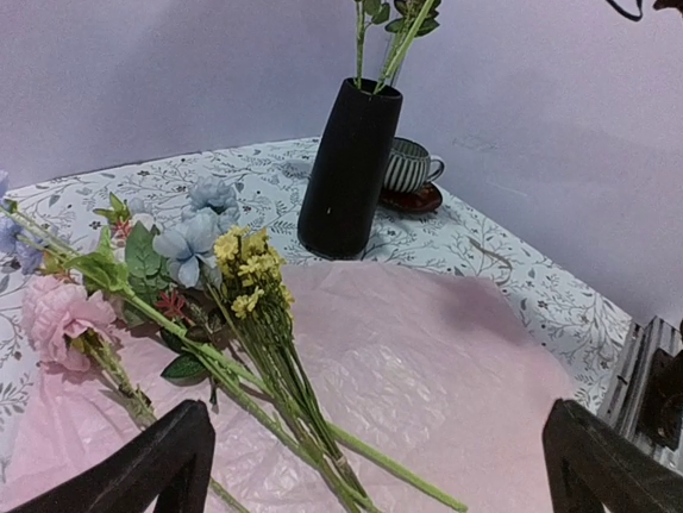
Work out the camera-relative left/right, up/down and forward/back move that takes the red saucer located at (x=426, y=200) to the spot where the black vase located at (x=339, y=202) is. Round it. Left 13 centimeters, then down 1 centimeter, then back 22 centimeters.
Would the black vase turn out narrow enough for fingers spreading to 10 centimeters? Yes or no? Yes.
